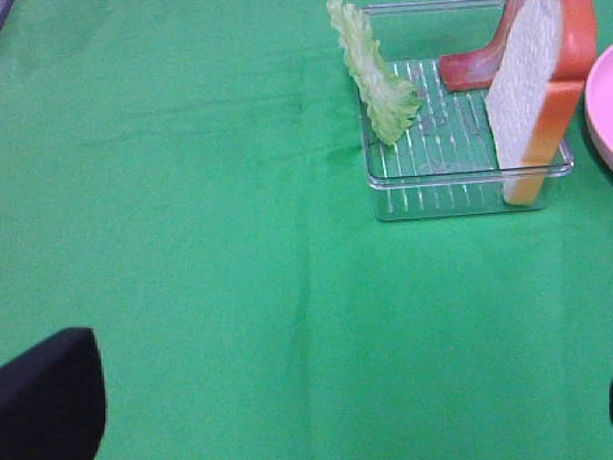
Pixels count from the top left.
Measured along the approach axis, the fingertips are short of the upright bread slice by 296 mm.
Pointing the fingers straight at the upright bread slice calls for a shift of 115 mm to the right and 5 mm up.
